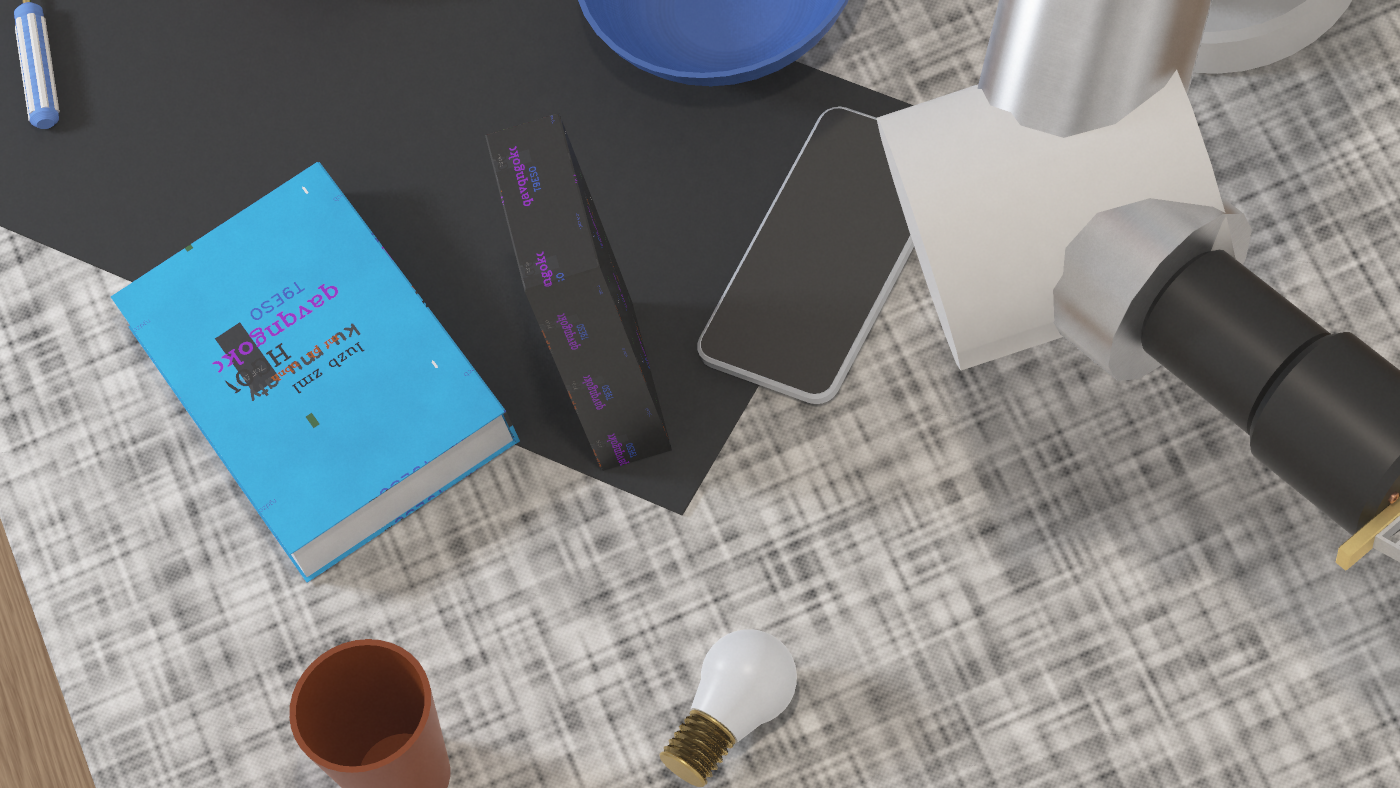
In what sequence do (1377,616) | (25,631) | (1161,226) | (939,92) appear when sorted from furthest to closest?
(25,631)
(939,92)
(1377,616)
(1161,226)

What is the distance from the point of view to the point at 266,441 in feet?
6.804

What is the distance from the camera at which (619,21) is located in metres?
2.165

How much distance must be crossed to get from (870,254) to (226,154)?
34.1 centimetres

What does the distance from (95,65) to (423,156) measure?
0.190 m

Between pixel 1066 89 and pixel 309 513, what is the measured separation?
1.601 ft

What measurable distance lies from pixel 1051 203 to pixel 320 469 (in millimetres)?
468

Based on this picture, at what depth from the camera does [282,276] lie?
211.7cm

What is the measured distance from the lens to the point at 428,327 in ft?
6.850

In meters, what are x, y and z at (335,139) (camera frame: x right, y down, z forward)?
(-0.183, -0.128, 2.187)

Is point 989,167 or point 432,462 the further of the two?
point 432,462

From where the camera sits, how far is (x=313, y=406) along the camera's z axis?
2078mm

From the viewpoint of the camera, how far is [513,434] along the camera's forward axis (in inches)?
81.81

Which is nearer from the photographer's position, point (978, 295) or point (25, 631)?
point (978, 295)

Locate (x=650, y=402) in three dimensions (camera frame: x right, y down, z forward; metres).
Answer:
(-0.023, 0.004, 2.025)

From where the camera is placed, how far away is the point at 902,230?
2.094m

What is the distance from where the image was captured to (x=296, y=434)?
6.800 ft
